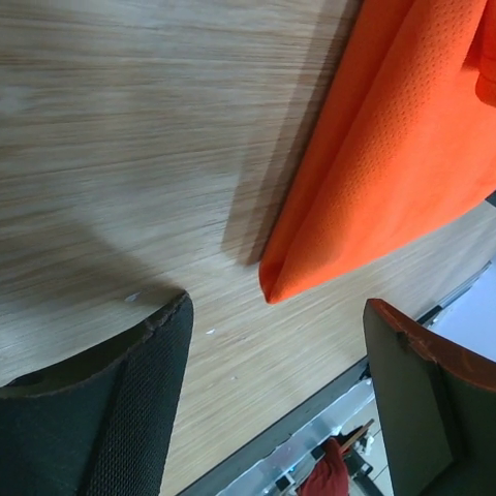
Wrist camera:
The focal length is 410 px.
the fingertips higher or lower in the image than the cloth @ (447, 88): lower
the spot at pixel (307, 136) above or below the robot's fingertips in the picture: above
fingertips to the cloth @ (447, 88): 8.7 cm
